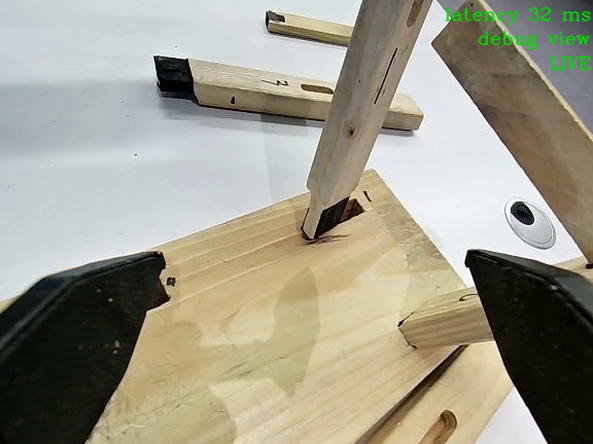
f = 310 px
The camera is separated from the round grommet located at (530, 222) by 304 mm.
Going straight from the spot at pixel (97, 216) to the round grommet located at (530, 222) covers 370 mm.
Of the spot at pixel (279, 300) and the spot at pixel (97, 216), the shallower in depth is the spot at pixel (279, 300).
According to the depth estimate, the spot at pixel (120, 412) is 126 mm from the camera.
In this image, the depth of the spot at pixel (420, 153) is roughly 318 mm.
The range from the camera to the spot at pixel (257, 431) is 134 mm.
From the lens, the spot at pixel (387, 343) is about 172 mm away.
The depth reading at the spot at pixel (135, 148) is 231 mm.
